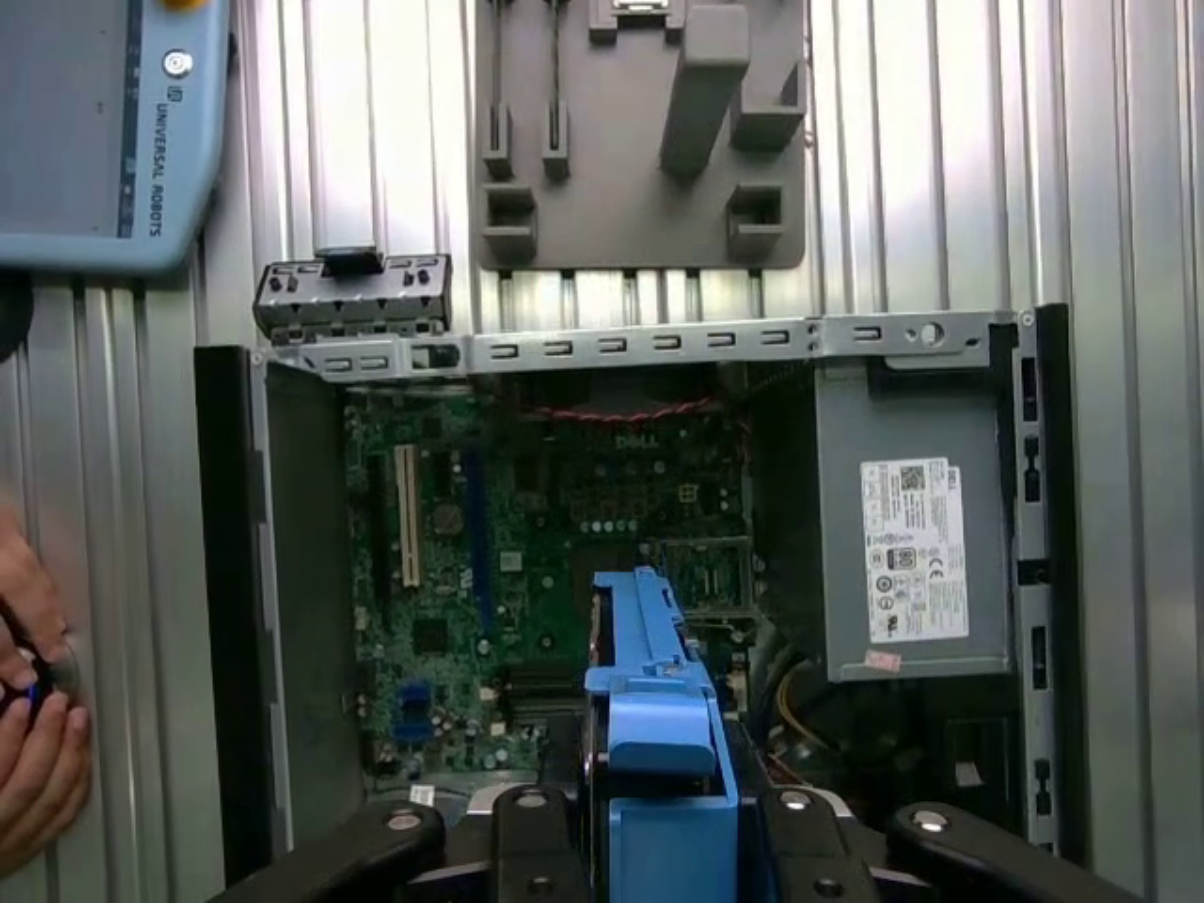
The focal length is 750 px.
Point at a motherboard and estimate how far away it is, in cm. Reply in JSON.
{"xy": [548, 567], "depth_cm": 46.0}
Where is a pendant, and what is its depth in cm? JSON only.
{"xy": [104, 132], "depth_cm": 44.5}
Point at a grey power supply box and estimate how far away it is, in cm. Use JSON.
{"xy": [913, 546], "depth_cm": 31.8}
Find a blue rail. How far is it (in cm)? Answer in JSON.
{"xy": [657, 723], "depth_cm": 12.0}
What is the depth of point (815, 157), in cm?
47.8
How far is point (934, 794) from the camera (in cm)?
45.5
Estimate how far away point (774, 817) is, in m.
0.107
